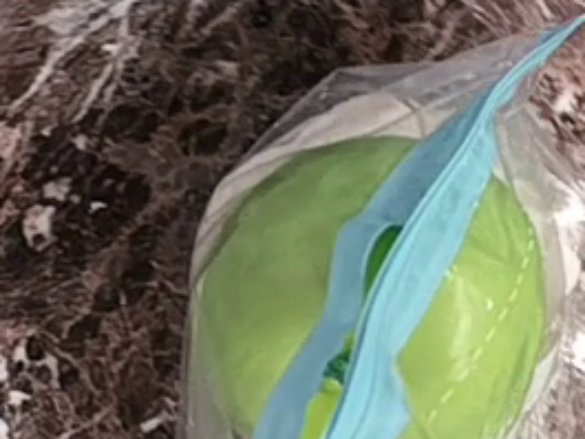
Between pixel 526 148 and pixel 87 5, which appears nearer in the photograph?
pixel 87 5

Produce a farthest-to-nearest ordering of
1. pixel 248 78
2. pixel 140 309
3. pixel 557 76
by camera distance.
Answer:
pixel 557 76
pixel 248 78
pixel 140 309

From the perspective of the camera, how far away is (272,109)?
0.957ft

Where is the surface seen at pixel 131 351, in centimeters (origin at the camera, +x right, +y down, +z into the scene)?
(-5.7, 4.8, 26.6)

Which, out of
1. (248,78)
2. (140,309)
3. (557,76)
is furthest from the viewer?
(557,76)

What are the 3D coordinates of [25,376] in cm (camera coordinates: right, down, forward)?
(-9.4, 5.8, 25.6)

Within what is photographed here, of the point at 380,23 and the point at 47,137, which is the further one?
the point at 380,23

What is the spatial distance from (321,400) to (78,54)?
0.701 feet

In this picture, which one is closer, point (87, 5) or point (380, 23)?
point (87, 5)

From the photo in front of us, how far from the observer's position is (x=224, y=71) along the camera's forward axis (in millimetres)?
291

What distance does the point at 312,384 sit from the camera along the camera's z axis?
10.4cm

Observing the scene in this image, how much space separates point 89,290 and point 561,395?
0.624 feet

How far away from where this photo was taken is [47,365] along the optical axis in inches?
10.19

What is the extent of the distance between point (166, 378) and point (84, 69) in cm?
12.0

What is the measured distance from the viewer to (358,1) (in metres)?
0.31

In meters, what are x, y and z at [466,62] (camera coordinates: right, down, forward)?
(0.072, -0.063, 0.302)

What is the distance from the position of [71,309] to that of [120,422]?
4.4cm

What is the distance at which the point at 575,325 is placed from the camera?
29.9 centimetres

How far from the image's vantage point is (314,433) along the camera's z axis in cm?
10.4

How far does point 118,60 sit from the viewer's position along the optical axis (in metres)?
0.28

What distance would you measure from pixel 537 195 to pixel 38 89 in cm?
20.6

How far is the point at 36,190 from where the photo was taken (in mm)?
269
